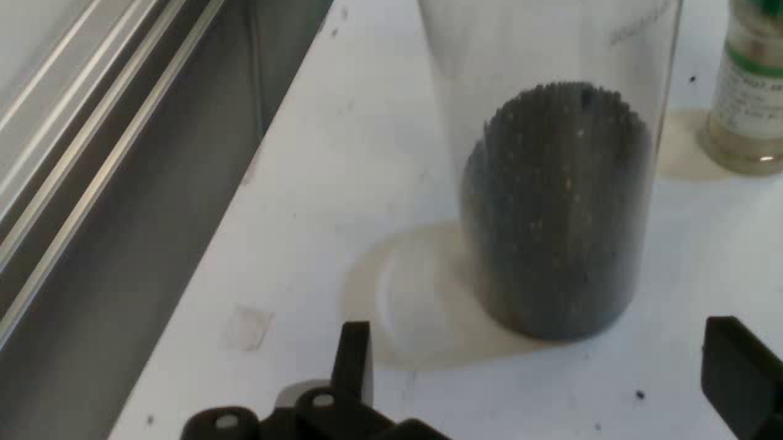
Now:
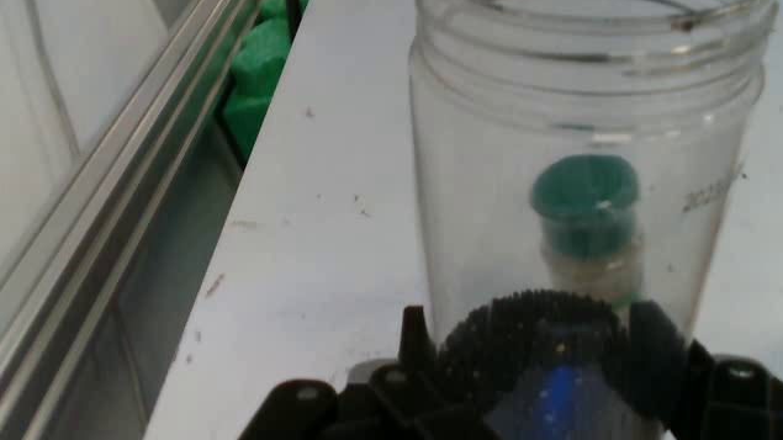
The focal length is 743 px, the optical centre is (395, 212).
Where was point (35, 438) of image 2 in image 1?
[177, 78]
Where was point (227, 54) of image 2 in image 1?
out of view
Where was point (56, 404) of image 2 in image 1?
[196, 53]
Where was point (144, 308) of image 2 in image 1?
out of view
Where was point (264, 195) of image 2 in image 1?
out of view
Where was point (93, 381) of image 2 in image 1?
[221, 43]
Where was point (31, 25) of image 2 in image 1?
out of view
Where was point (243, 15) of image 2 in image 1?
out of view
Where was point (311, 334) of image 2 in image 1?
hidden
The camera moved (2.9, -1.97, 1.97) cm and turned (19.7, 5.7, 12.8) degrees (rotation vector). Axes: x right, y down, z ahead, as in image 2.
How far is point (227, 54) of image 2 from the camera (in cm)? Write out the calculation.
In image 1: out of view, so can't triangulate
Depth: about 85.4 cm
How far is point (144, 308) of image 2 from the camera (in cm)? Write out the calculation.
In image 1: out of view, so can't triangulate
Depth: about 71.3 cm
